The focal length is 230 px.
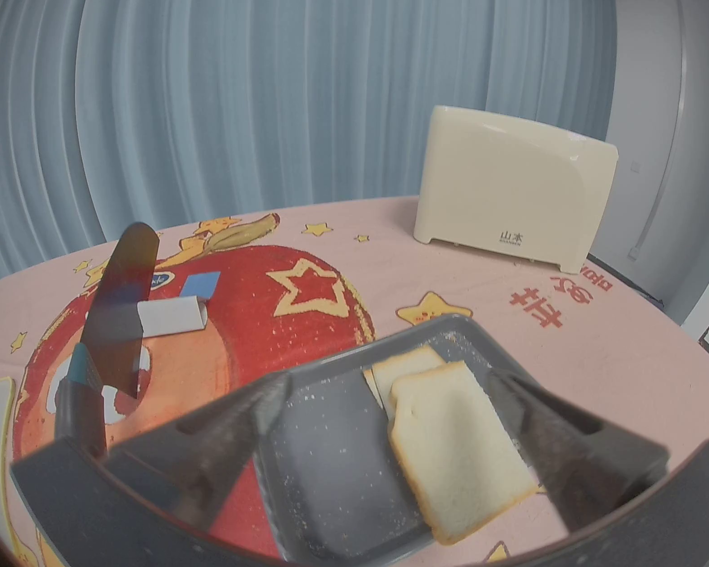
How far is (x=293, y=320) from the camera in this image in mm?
184

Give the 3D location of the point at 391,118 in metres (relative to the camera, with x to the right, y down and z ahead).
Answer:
(0.131, -0.635, 0.772)

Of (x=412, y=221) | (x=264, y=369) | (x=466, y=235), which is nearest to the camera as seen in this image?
(x=264, y=369)

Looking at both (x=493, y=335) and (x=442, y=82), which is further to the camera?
(x=442, y=82)

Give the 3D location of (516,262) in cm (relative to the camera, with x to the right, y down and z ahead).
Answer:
(19.2, -2.1, 24.2)

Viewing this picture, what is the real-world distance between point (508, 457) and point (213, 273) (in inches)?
11.09

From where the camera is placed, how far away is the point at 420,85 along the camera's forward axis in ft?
2.30

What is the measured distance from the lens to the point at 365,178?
879 mm

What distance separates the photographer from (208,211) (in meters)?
0.77

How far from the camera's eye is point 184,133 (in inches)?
23.12

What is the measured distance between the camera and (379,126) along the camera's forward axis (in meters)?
0.77

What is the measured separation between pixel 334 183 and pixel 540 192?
78.8 centimetres

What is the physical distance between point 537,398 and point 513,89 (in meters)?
1.39

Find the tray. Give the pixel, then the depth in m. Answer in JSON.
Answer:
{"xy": [337, 463], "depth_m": 0.098}

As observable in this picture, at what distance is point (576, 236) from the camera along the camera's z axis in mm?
194

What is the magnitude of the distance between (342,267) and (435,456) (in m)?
0.18

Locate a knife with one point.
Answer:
(114, 310)

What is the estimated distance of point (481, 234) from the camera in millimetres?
241
